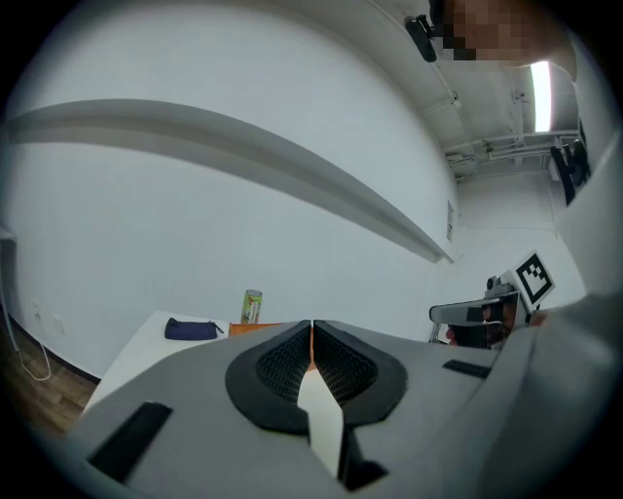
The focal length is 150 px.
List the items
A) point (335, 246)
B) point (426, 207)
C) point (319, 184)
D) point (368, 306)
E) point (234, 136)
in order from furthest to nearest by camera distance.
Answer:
1. point (426, 207)
2. point (368, 306)
3. point (335, 246)
4. point (319, 184)
5. point (234, 136)

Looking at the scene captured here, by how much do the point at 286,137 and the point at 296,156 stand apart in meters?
0.109

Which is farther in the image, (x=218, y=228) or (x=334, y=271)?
(x=334, y=271)

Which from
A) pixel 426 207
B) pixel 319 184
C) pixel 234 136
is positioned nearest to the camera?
pixel 234 136

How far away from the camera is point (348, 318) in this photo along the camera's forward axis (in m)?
0.931

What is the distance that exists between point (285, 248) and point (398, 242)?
3.252 feet

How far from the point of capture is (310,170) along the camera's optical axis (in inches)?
26.99

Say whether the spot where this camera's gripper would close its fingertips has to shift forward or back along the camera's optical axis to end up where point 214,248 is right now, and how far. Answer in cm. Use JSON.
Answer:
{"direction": "forward", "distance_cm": 42.5}

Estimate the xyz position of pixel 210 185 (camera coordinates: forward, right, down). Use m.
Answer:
(0.505, -0.417, -0.261)

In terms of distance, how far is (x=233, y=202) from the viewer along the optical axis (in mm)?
557

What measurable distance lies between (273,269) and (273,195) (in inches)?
13.43

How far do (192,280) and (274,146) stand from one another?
0.655 metres

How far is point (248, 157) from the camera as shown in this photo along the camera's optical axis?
1.853 ft

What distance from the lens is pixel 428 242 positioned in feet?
4.364

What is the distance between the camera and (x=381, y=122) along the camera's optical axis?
2.516ft

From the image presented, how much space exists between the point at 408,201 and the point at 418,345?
1159mm

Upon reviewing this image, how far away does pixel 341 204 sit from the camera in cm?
82.8

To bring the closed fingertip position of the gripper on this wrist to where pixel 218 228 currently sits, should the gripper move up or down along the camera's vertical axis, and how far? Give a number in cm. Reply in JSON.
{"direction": "up", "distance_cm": 13.8}

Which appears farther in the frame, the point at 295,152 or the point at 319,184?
the point at 319,184

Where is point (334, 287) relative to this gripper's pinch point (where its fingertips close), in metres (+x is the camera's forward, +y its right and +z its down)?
(0.736, 0.122, 0.170)

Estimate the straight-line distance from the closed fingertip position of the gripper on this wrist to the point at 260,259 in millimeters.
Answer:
574

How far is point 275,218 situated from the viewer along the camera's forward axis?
2.143 ft

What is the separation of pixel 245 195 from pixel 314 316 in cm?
71.7

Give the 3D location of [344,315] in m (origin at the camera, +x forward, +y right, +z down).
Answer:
(0.908, 0.209, 0.435)

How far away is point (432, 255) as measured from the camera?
1638 millimetres

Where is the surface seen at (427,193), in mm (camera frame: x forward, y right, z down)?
(1131, 1093, -529)

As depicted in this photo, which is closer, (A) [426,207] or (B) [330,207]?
(B) [330,207]
